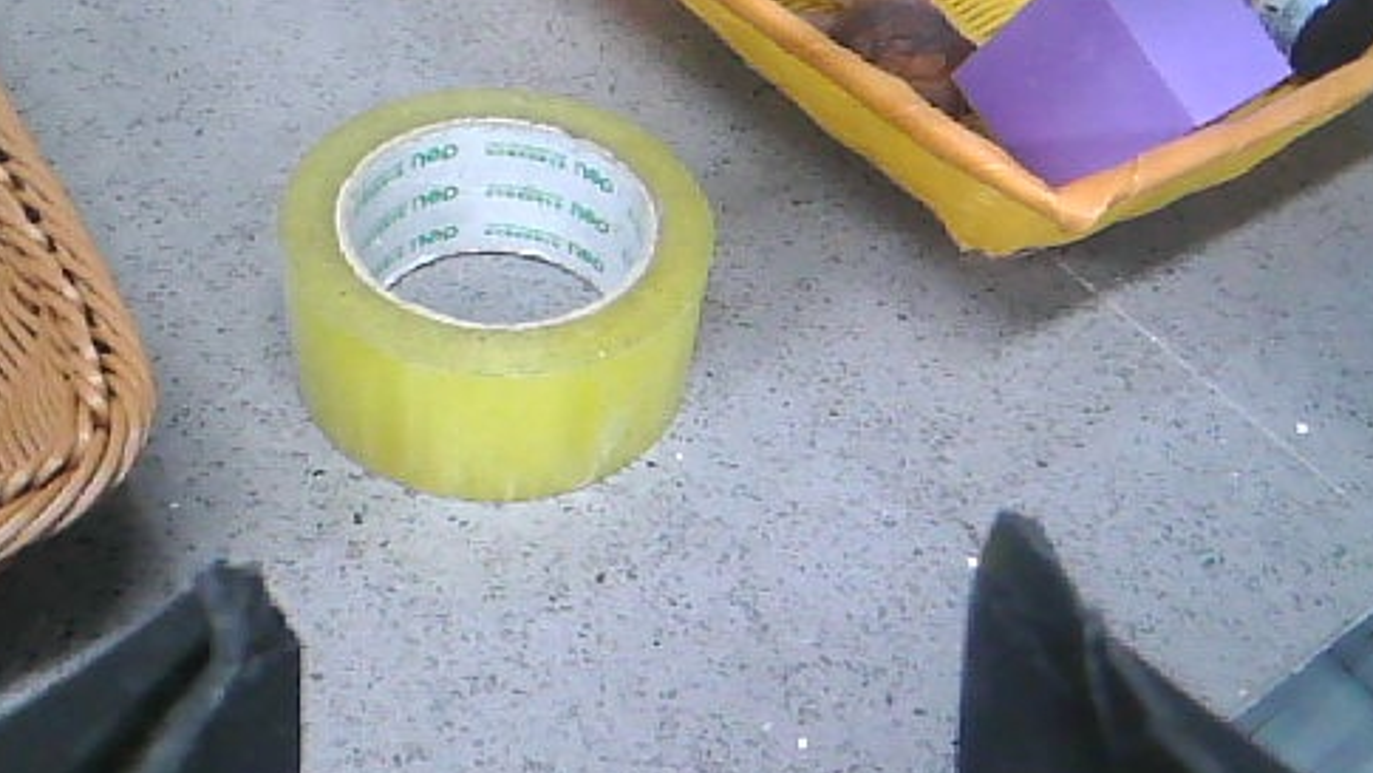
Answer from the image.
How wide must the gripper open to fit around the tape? 101 millimeters.
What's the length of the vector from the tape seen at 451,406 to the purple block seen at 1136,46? 217 millimeters.
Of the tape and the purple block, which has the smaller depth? The tape.
